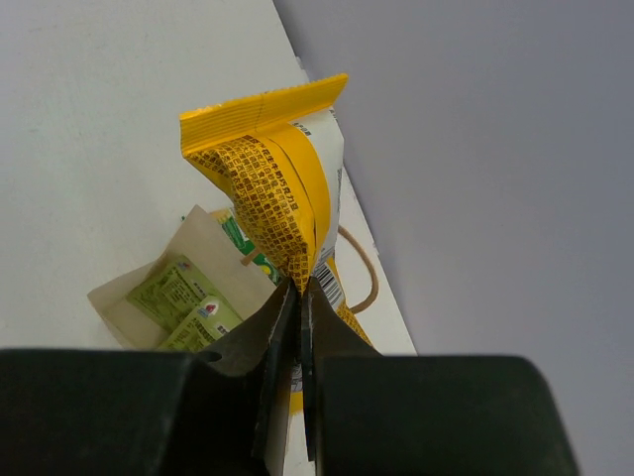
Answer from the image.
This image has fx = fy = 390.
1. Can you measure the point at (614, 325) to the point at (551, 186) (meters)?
0.131 meters
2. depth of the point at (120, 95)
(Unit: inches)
17.4 inches
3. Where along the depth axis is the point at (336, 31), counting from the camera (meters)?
0.504 meters
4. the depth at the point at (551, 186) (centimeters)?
34.0 centimeters
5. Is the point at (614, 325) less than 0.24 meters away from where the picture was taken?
No
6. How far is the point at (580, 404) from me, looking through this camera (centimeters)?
37.6 centimeters
